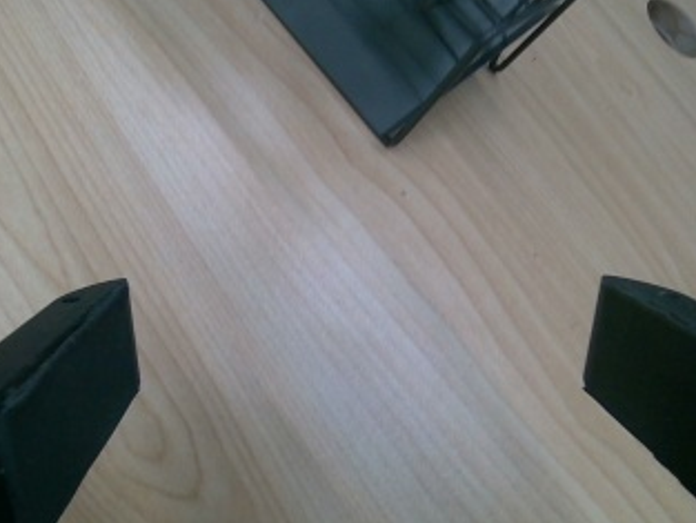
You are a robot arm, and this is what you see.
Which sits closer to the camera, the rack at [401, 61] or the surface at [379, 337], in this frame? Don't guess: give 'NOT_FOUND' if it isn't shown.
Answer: The surface at [379, 337].
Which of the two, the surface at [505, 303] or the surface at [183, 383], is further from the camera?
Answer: The surface at [505, 303].
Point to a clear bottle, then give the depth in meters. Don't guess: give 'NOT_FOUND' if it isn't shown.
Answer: NOT_FOUND
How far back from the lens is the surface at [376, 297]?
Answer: 0.170 meters.
